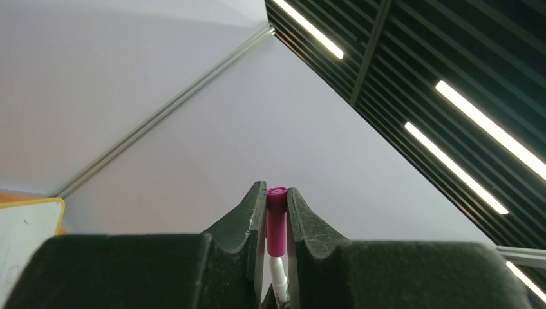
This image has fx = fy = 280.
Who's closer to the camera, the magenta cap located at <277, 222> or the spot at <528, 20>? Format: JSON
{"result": "magenta cap located at <277, 222>"}
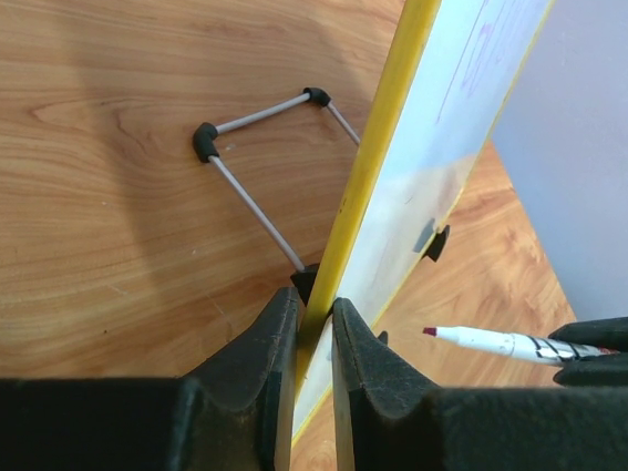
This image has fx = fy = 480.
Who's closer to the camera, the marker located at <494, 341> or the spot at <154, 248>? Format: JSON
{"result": "marker located at <494, 341>"}
